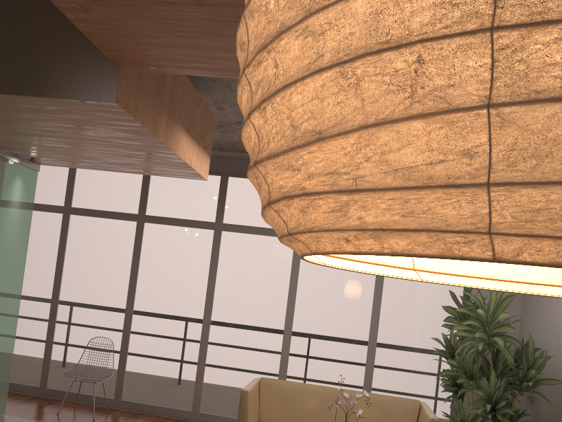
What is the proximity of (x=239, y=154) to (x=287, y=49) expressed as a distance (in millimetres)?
7455

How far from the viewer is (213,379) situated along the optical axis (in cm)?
732

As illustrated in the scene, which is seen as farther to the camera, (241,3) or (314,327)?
(314,327)

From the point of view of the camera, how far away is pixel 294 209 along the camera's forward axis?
317 mm

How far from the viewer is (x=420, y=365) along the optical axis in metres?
7.10

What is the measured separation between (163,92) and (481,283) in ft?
12.0

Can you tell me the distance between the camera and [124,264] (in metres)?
7.65

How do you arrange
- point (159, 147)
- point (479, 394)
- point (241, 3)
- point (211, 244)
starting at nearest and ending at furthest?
1. point (241, 3)
2. point (159, 147)
3. point (479, 394)
4. point (211, 244)

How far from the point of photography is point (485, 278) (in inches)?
21.3

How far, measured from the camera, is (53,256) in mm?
7776

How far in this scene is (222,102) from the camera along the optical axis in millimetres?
5693

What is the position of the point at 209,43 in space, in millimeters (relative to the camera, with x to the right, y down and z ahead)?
(-319, -743, 2765)

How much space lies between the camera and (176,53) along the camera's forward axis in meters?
2.92

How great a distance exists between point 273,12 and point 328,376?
721 centimetres

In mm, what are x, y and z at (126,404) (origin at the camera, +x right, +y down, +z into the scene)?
(-1952, 2431, 7385)

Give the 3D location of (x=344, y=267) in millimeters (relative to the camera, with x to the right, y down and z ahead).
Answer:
(50, 45, 479)

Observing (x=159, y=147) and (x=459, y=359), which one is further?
(x=459, y=359)

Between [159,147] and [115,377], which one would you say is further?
[115,377]

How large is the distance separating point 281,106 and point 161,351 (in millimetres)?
7520

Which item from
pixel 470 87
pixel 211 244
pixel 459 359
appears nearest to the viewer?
pixel 470 87

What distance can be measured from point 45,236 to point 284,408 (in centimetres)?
400

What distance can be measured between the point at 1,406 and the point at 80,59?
11.4ft

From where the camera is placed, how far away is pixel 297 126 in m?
0.29
